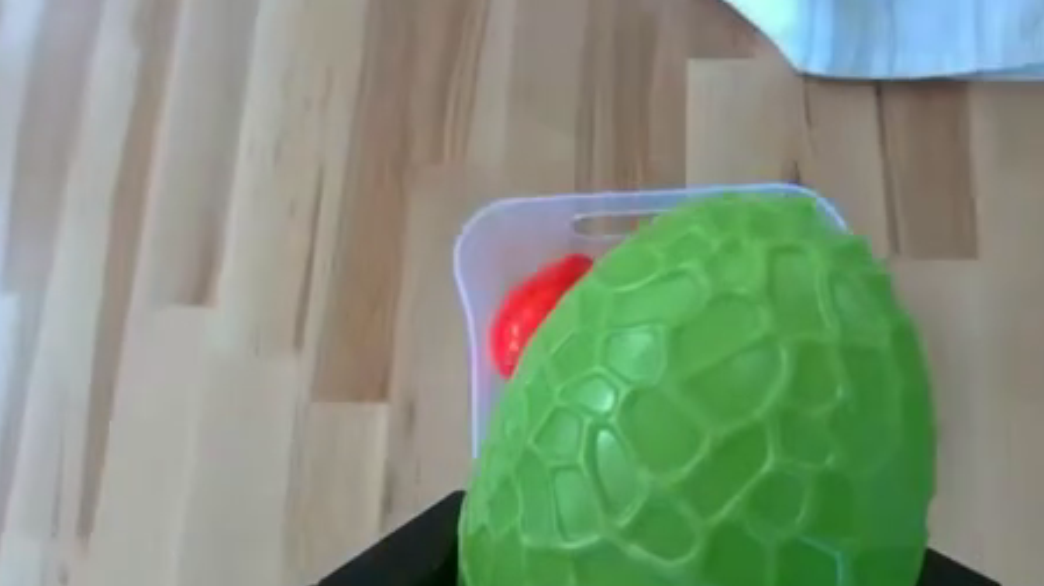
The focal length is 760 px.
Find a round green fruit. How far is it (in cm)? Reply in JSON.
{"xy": [705, 475], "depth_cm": 6.6}
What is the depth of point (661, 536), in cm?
6.7
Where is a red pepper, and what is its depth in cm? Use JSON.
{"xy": [535, 287], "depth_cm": 30.3}
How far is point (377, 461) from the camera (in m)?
0.342
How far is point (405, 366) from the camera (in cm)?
34.9
